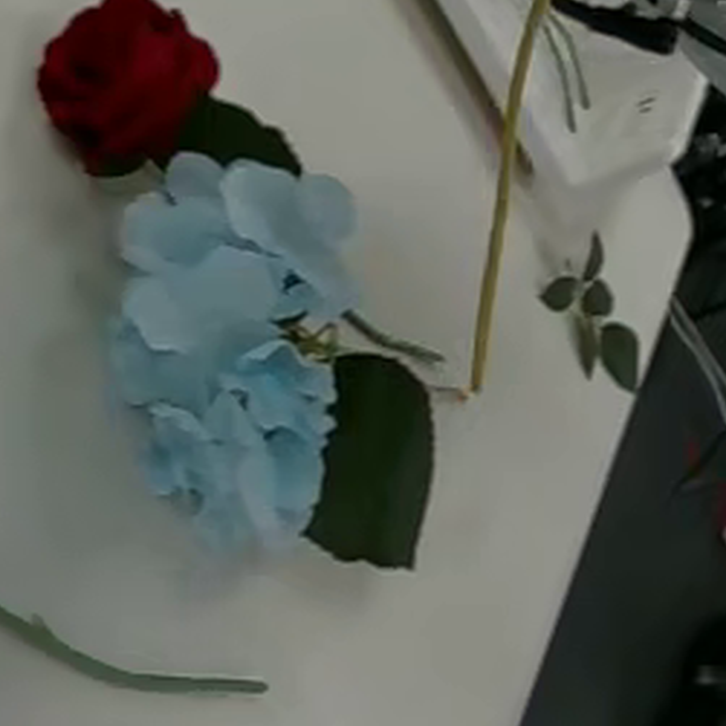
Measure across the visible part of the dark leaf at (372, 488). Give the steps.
Physical size ~ 8.9 cm
Endpoints: (360, 560), (394, 363)
Size in the image = sqrt((394 - 360)**2 + (560 - 363)**2) = 200 px
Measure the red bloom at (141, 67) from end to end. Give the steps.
Physical size ~ 7.4 cm
Endpoints: (68, 141), (185, 24)
Size in the image = sqrt((185 - 68)**2 + (141 - 24)**2) = 165 px
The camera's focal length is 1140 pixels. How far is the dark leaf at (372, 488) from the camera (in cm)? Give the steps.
Depth = focal length * physical size / size in the image = 1140 * 8.9 / 200 = 50.7 cm
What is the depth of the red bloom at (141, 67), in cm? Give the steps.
Depth = focal length * physical size / size in the image = 1140 * 7.4 / 165 = 51.1 cm
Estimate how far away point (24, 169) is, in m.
0.489
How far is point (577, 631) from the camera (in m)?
2.361
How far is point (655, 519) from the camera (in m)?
2.833
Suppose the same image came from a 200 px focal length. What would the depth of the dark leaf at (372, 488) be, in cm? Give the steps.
Depth = focal length * physical size / size in the image = 200 * 8.9 / 200 = 8.9 cm
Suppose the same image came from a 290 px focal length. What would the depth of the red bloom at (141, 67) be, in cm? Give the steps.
Depth = focal length * physical size / size in the image = 290 * 7.4 / 165 = 13.0 cm
